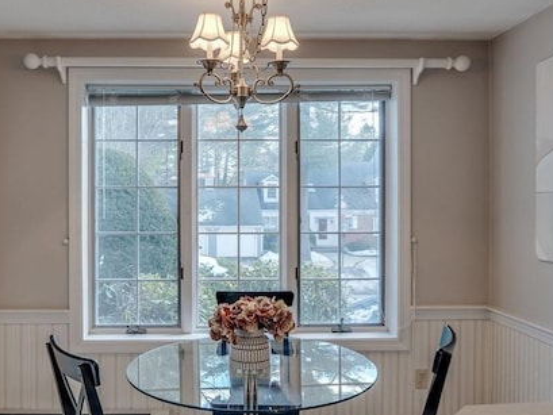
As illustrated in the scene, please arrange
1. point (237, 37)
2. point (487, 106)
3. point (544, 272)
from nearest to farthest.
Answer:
point (237, 37), point (544, 272), point (487, 106)

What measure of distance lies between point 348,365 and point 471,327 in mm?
1226

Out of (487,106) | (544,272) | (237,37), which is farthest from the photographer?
(487,106)

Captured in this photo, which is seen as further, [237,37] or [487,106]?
[487,106]

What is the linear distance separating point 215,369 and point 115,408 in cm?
117

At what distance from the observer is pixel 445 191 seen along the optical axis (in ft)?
10.9

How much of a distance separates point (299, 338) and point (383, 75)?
1.54 meters

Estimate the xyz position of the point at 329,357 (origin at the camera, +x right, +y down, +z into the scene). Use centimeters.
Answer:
(23, 67, 253)

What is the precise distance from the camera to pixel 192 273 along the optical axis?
3.29 m

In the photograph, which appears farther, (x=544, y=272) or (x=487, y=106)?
(x=487, y=106)

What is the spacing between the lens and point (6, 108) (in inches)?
121

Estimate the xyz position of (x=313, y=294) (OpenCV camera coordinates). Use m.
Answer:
(0.21, 0.52, 3.38)

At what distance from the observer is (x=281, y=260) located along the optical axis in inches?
131

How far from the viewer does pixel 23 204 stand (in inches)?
121

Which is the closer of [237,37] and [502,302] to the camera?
[237,37]

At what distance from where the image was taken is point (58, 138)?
3095mm

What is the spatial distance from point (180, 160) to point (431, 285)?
1.62 m

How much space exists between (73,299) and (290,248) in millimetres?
1278

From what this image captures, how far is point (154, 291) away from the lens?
3281mm

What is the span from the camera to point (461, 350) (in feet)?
10.9

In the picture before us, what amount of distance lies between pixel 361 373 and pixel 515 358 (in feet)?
3.97

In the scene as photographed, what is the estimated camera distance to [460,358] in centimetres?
333

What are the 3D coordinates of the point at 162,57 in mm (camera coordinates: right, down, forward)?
(-639, -843, 3130)
